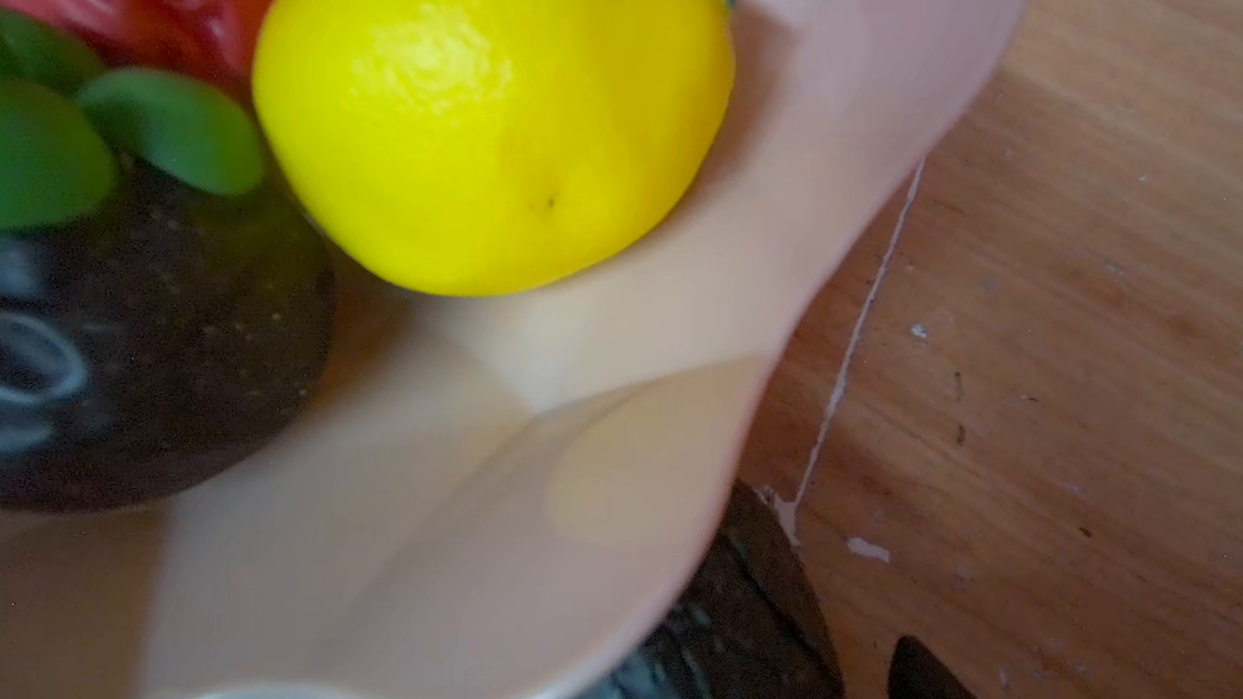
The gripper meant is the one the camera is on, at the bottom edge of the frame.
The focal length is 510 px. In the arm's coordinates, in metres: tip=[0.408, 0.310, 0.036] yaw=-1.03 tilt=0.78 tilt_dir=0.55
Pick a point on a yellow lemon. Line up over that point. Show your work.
Yellow lemon: pixel (487, 110)
Where the gripper would land: (697, 650)
Offset right in the image ≈ -0.030 m
Offset up in the image ≈ 0.074 m
Image right, in the arm's axes = (cos(yaw), sin(yaw)) = (cos(-1.03), sin(-1.03)) = (0.515, -0.857)
Image up, in the arm's axes = (-sin(yaw), cos(yaw)) = (0.857, 0.515)
Move = offset right * image right + offset up * image up = -0.030 * (0.515, -0.857) + 0.074 * (0.857, 0.515) = (0.048, 0.064) m
Target = tip + move = (0.408, 0.310) + (0.048, 0.064) = (0.456, 0.374) m
Length of the move = sqrt(0.048^2 + 0.064^2) = 0.080 m
Lined up before the move (within 0.02 m)? 0.080 >= 0.02, so no
